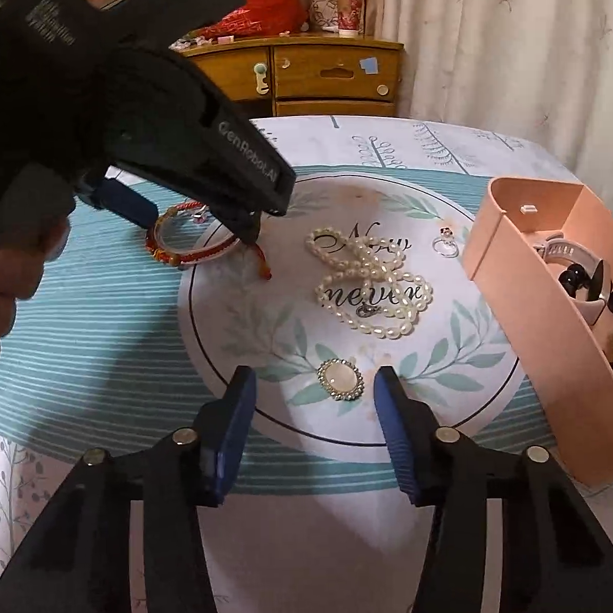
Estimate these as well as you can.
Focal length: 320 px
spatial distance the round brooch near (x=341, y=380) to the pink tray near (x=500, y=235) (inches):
4.0
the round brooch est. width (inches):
0.8
